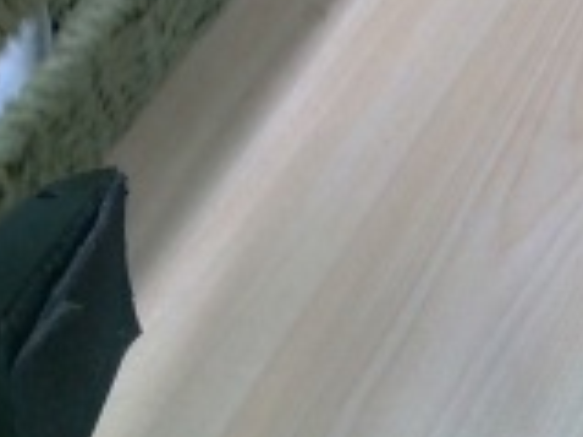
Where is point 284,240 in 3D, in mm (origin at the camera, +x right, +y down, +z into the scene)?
(-2, 5, 209)

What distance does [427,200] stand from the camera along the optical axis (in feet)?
0.711

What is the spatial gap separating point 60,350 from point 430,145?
0.511ft

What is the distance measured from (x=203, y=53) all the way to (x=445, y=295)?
9.1 cm

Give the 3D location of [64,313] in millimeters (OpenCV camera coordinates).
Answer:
(-23, 9, 80)

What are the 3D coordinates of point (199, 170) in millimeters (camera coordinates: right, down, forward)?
(-24, -13, 207)

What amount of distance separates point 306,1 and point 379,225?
0.212 feet

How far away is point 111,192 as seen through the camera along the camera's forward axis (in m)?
0.095

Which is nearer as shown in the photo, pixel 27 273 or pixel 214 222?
pixel 27 273

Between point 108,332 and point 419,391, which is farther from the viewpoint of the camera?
point 419,391

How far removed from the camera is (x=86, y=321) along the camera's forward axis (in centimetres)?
8.7

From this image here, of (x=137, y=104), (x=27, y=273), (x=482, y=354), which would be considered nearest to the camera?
(x=27, y=273)

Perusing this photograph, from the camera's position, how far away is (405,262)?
214 millimetres

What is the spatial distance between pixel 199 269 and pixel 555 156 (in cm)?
10.6

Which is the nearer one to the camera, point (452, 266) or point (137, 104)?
point (137, 104)

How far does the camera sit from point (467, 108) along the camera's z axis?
222mm

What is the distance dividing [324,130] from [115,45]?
0.082 meters

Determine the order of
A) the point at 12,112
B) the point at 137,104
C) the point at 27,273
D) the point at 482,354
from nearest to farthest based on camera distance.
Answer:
the point at 27,273
the point at 12,112
the point at 137,104
the point at 482,354

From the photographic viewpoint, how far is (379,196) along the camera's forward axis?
214mm

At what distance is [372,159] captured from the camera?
21.5cm

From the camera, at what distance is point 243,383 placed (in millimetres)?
202

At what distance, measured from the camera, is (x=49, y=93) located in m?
0.130

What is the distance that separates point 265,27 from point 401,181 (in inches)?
2.19
